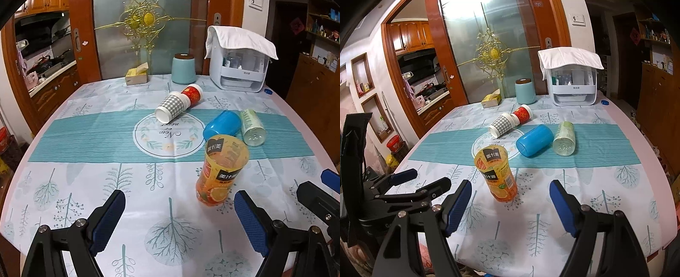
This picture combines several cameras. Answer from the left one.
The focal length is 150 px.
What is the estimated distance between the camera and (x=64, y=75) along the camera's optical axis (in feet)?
4.56

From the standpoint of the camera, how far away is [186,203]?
0.26 m

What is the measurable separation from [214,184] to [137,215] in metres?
0.15

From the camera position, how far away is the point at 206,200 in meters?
0.24

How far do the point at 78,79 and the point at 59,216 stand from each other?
2062 millimetres

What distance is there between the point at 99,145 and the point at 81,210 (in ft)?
0.62

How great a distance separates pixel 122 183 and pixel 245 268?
0.971 ft

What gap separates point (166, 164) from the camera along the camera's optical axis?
0.34 meters

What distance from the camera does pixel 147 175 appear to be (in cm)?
31.3

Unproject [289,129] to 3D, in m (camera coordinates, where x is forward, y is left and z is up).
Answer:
(0.437, -0.448, 0.045)

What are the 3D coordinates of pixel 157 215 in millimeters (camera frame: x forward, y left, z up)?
(247, 24, -139)

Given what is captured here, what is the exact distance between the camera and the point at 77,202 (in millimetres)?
258

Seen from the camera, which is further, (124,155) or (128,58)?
(128,58)

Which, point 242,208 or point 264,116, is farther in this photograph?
point 264,116

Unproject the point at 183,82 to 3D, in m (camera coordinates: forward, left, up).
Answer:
(0.666, -0.059, 0.262)

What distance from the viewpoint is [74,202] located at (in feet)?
0.84

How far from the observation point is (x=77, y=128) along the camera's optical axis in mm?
448

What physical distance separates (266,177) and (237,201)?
26.8 cm

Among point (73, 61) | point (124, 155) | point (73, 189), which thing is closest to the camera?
point (73, 189)

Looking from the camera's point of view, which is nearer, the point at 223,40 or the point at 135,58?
the point at 223,40

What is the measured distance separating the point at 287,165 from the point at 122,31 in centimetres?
94.1

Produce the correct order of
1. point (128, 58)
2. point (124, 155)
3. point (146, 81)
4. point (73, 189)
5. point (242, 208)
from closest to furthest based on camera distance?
point (242, 208) → point (73, 189) → point (124, 155) → point (146, 81) → point (128, 58)

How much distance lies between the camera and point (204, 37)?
69.7 centimetres
